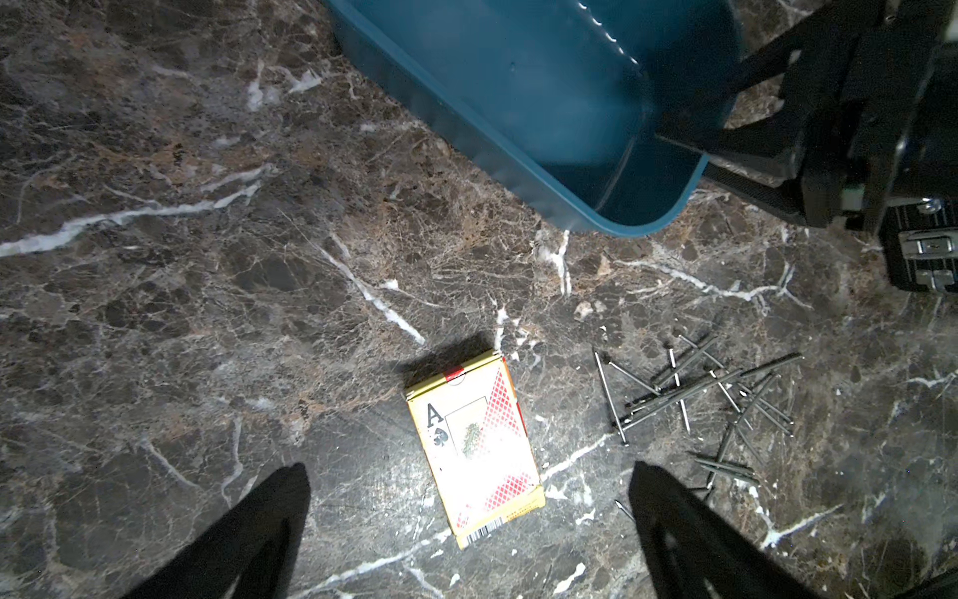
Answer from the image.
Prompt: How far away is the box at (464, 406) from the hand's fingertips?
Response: Roughly 11.8cm.

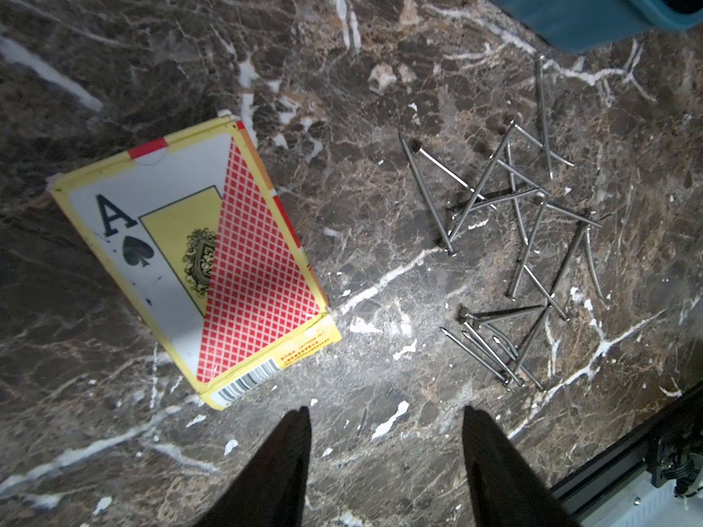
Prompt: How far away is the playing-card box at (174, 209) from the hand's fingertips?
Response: Roughly 10.9cm.

